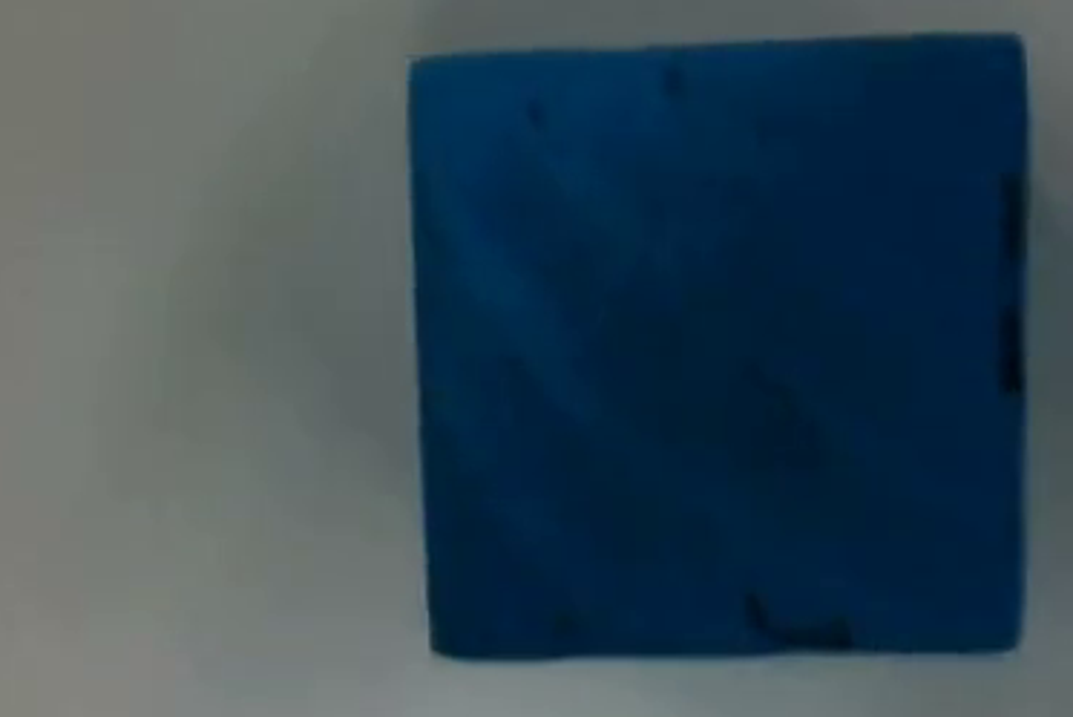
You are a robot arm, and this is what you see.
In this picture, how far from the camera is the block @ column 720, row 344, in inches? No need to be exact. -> I'd say 6 inches.
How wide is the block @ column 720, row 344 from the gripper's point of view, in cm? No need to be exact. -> Approximately 5 centimetres.
